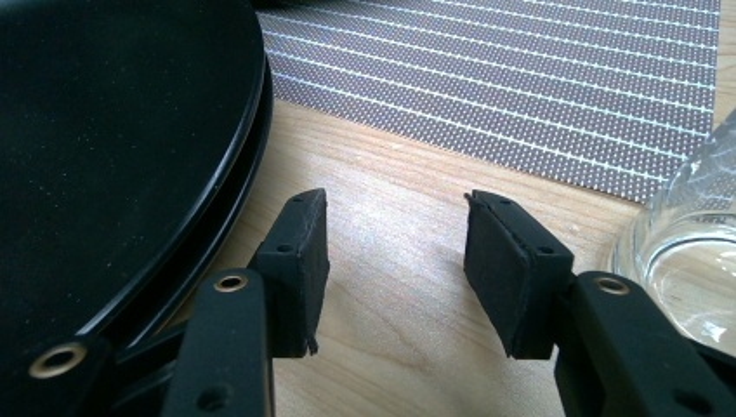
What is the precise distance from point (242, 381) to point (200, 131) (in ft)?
0.302

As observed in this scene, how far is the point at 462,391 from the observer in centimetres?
9.6

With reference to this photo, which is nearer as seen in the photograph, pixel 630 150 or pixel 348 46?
pixel 630 150

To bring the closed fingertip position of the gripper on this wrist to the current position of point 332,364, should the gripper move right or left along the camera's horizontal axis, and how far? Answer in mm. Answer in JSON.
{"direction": "left", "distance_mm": 18}

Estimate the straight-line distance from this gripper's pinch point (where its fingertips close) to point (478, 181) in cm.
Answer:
3.7

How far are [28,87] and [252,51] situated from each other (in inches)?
4.10

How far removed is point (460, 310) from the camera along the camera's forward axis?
0.107 meters

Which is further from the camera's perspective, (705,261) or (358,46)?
(358,46)

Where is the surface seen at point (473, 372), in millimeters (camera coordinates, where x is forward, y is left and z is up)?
(98, -27, -43)

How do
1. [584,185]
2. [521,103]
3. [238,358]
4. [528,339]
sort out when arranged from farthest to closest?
[521,103]
[584,185]
[528,339]
[238,358]

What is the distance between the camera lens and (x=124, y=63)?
5.95 inches

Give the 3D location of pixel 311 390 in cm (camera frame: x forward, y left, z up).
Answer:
(9.9, 1.5, -4.8)

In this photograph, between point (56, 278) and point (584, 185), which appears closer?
point (56, 278)

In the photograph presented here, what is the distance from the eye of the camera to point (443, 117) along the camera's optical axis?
0.476 ft

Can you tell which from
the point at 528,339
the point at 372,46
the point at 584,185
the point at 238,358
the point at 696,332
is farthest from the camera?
the point at 372,46

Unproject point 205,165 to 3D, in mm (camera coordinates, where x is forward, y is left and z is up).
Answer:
(98, 42, 11)

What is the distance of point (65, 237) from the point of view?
11.0cm

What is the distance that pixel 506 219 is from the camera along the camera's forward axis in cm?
8.0

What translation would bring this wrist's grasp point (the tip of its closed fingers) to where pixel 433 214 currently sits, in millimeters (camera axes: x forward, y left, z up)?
(11, -13, 4)

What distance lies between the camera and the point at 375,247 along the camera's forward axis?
0.120m

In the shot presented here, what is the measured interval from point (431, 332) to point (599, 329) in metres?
0.054

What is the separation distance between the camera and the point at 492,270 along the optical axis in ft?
0.273

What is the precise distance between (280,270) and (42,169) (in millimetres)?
111

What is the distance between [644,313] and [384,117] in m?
0.110

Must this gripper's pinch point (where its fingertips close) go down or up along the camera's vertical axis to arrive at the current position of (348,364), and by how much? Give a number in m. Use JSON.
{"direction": "down", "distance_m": 0.036}

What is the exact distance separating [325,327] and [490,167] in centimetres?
7.6

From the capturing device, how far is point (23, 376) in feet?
0.166
